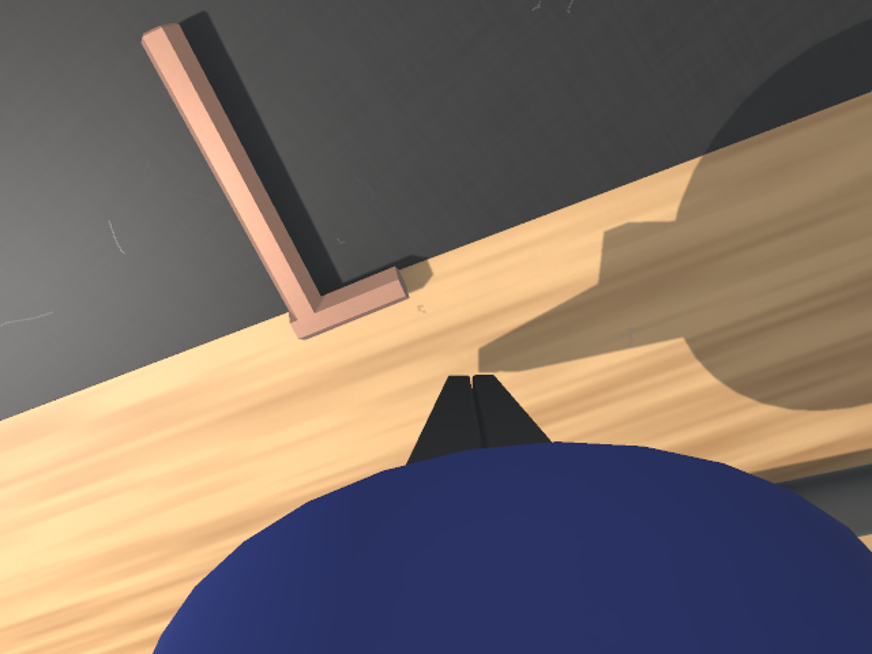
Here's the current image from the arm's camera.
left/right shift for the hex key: 4.5 centimetres left
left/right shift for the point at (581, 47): 2.1 centimetres right
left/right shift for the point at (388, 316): 1.9 centimetres left
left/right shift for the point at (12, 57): 9.0 centimetres left
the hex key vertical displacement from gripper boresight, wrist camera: 4.3 centimetres up
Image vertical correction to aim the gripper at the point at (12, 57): up
